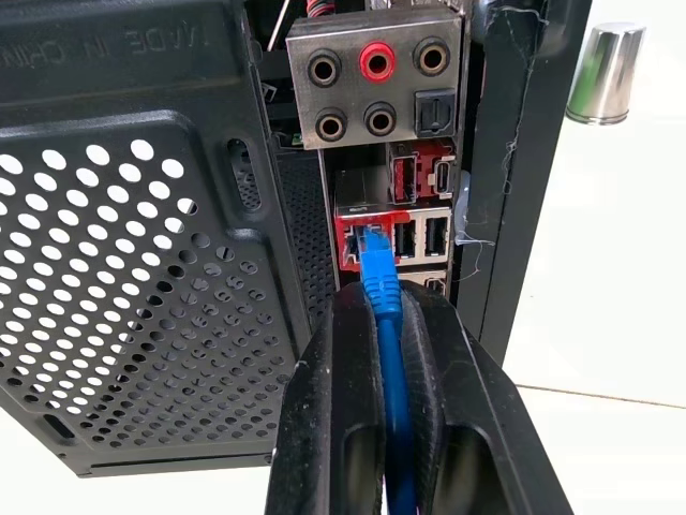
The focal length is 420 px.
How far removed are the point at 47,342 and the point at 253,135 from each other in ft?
0.343

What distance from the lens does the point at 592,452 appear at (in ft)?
0.627

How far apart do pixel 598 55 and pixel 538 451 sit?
499 millimetres

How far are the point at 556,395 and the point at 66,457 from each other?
23.6cm

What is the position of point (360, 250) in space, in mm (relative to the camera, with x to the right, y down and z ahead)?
(6, -2, 115)

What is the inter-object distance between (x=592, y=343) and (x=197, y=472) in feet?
0.718

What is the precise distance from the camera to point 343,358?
0.217 ft

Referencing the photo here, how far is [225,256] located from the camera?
119mm

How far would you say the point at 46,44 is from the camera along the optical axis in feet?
0.271

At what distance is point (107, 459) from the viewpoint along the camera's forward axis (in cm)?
19.0

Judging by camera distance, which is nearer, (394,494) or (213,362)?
(394,494)

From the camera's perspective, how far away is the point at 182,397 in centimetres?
16.4

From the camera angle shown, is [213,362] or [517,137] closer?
[517,137]

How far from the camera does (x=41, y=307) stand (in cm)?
12.9

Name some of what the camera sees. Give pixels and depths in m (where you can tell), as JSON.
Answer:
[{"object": "blue ethernet cable", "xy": [382, 290]}, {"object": "port", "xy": [359, 249], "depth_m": 0.116}]

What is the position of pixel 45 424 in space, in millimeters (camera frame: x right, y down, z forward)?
(-121, 69, 172)

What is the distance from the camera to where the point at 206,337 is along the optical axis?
0.461 ft
